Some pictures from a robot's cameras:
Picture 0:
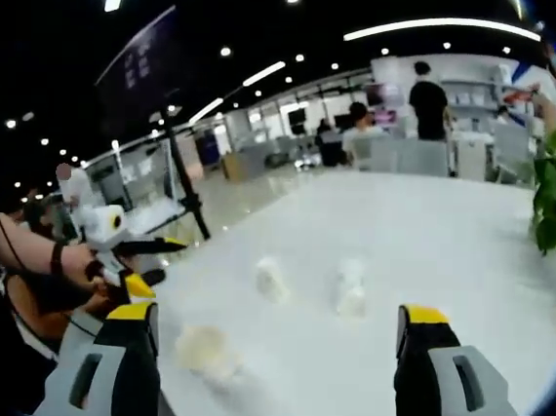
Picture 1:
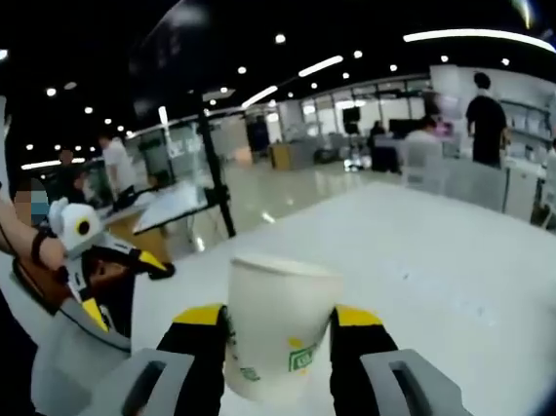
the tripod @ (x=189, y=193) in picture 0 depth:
0.8 m.
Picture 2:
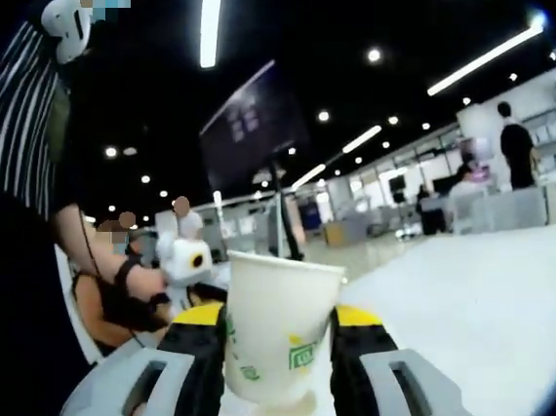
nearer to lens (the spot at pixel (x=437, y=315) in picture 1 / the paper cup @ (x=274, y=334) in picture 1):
The paper cup @ (x=274, y=334) in picture 1.
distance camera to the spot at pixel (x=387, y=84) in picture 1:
3.9 m.
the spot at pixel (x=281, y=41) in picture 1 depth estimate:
2.4 m.
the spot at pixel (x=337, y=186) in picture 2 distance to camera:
5.2 m.
